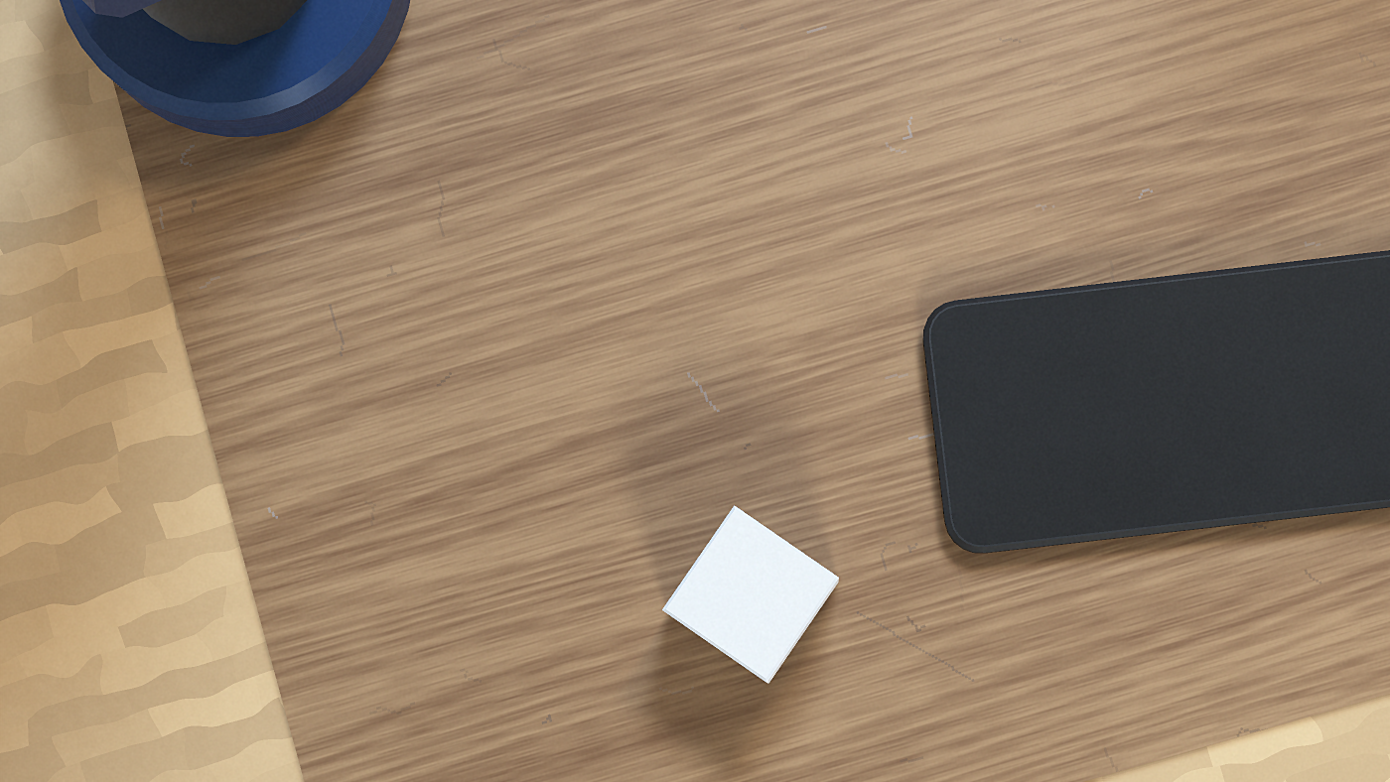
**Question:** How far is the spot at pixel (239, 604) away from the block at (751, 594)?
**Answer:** The distance is about 14.8 cm.

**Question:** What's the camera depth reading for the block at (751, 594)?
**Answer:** I'd say 88.7 cm.

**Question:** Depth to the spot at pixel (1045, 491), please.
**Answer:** I'd estimate 91.2 cm.

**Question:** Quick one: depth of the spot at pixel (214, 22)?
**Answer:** About 87.6 cm from the camera.

